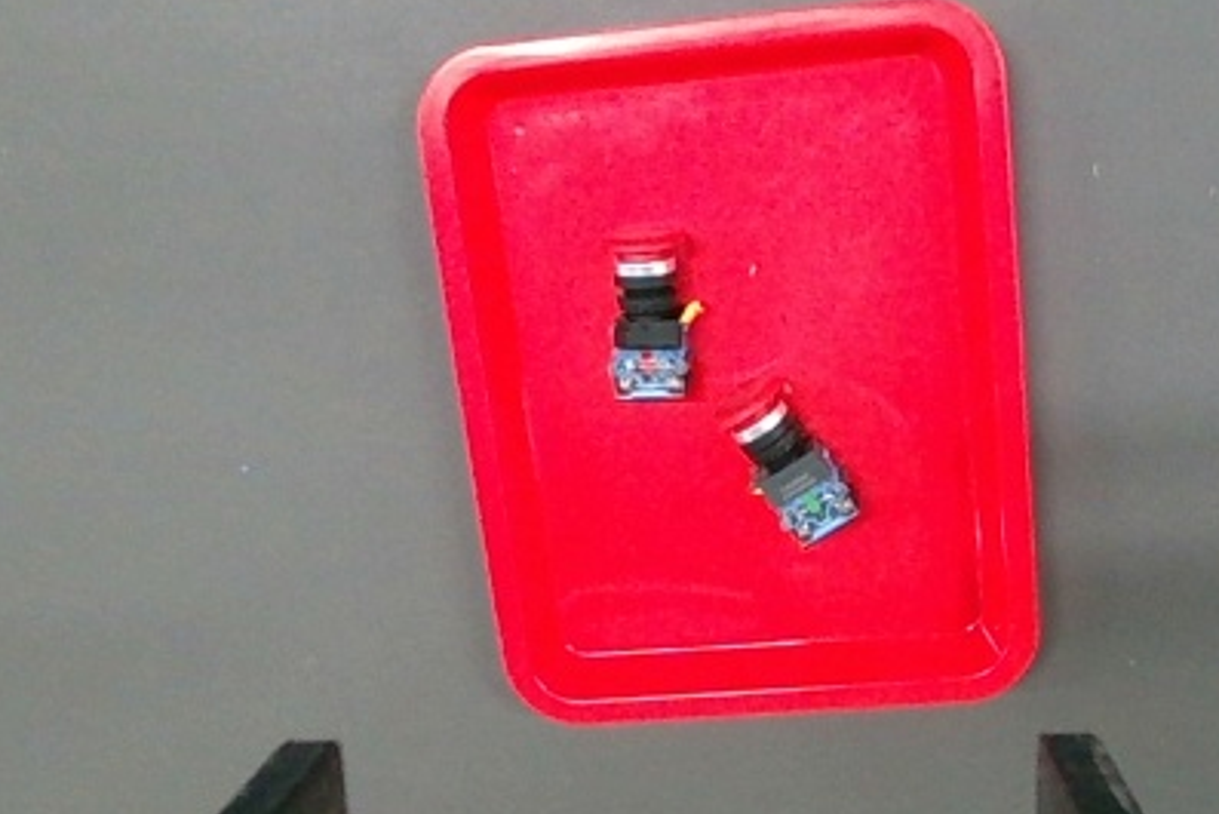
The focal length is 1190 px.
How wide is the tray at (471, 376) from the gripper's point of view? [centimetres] Probably around 27 cm.
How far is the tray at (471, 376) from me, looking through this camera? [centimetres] Approximately 57 cm.
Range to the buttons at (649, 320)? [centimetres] The depth is 55 cm.
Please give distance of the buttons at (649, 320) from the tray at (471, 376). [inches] Around 4 in, point to point.
